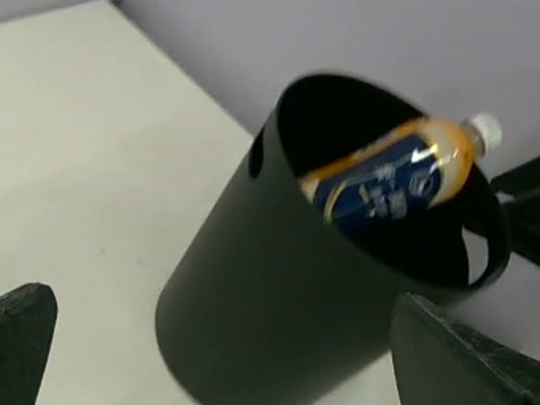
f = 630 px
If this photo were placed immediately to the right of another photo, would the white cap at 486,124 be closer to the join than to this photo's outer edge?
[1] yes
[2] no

2

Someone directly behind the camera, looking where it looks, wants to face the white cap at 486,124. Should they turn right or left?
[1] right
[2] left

1

